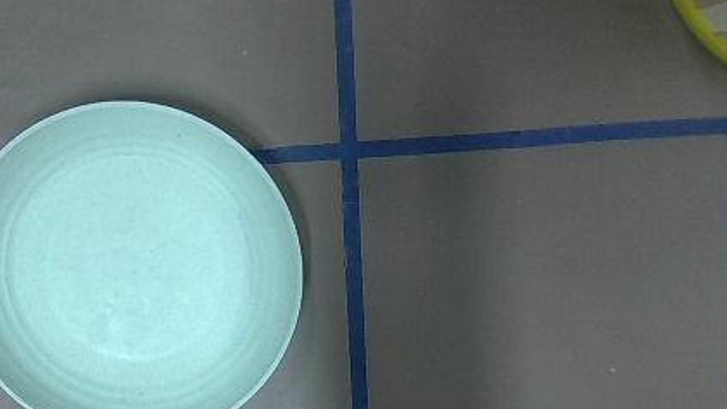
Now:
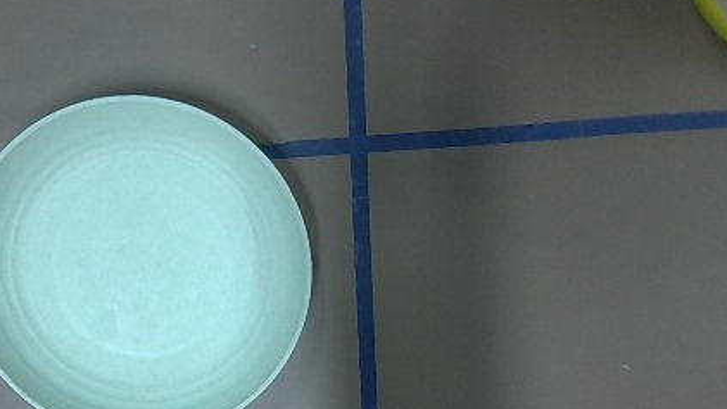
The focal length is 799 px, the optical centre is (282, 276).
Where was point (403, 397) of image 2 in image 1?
[393, 400]
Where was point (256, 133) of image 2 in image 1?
[248, 139]
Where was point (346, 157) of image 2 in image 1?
[336, 163]
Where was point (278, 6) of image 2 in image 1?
[270, 13]
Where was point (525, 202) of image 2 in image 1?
[513, 207]
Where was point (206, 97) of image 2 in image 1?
[198, 103]
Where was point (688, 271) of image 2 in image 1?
[673, 276]
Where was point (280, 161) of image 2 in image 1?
[272, 166]
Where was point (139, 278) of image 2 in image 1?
[131, 282]
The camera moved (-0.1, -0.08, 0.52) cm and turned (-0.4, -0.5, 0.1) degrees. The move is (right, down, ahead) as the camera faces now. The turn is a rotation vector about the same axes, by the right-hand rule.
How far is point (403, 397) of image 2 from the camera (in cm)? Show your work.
In image 1: (393, 400)
Lens distortion: small
With the camera's turn undone = (393, 400) rotated by (0.4, 0.5, -0.1) degrees = (400, 394)
Parallax in x = 400 − 403 = -3 px, too small to triangulate
Depth ≈ 50.0 cm
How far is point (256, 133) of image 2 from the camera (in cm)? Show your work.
In image 1: (248, 139)
Lens distortion: small
With the camera's turn undone = (248, 139) rotated by (0.4, 0.5, -0.1) degrees = (255, 133)
Parallax in x = 255 − 256 = -1 px, too small to triangulate
Depth ≈ 46.8 cm
